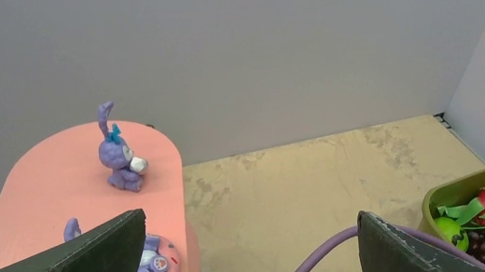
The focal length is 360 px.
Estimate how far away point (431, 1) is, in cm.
81.0
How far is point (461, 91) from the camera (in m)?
1.036
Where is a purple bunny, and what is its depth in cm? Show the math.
Pixel: (116, 155)
Endpoints: (98, 120), (138, 190)
Apparent size = sqrt((138 - 98)**2 + (190 - 120)**2) = 81 px
True size ~ 7.9 cm
Depth = focal length * true size / apparent size = 360 * 7.9 / 81 = 35.1 cm
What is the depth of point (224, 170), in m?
0.892
